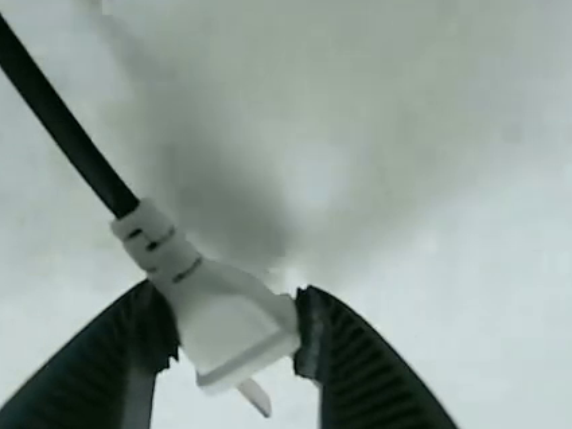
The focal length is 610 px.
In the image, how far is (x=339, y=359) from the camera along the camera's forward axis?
0.353ft

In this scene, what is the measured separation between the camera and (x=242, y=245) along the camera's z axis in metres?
0.137

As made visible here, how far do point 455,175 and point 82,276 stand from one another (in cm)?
8.6

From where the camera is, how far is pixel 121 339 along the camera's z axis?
0.108 meters

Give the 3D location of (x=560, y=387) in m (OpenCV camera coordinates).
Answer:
(0.068, 0.043, 0.158)

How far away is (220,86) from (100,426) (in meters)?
0.067

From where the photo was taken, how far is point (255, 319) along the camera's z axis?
0.386 feet

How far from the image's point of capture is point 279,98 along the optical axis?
0.404 ft

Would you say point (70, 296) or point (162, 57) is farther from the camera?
point (70, 296)

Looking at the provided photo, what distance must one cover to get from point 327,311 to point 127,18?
68 mm

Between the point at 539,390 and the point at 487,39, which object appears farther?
the point at 539,390

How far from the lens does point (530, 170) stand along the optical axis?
13.3cm

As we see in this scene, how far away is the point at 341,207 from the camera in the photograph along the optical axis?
13.4cm

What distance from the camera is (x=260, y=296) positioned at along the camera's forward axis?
12.0cm

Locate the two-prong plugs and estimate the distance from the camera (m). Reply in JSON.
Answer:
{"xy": [230, 331], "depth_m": 0.118}

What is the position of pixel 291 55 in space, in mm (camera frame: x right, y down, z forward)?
(1, -31, 120)

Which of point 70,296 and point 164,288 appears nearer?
point 164,288
